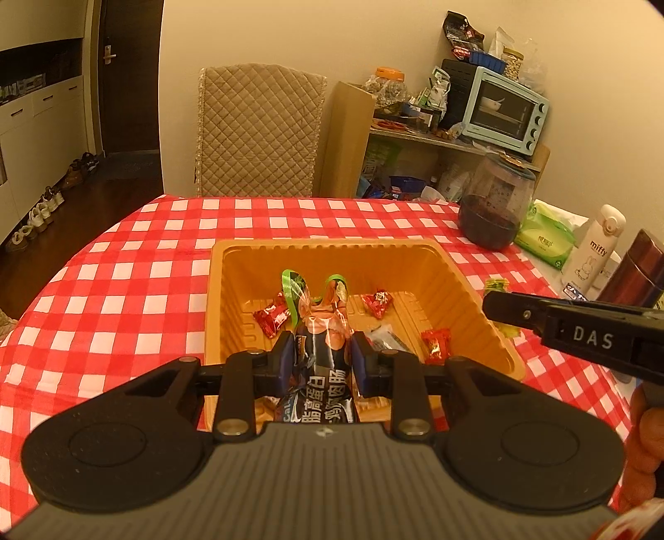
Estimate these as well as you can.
[request] How far does the orange tray at (465, 287) lie from the point of view of this shot?
[reply] 32.1 cm
[request] Looking at this photo, is the point at (396, 195) or the dark sausage packet at (320, 357) farther from where the picture was taken?
[reply] the point at (396, 195)
[request] What is the distance between the camera and the point at (235, 292)?
[reply] 32.4 cm
[request] Which would the camera see as farther away: the point at (472, 23) or the point at (567, 314)?
[reply] the point at (472, 23)
[request] please estimate depth for the point at (404, 457)
[reply] 5.0 cm
[request] Depth to the point at (349, 274), please.
[reply] 36.7 cm
[request] What distance separates the point at (266, 22) from the camera?
[reply] 91.7 cm
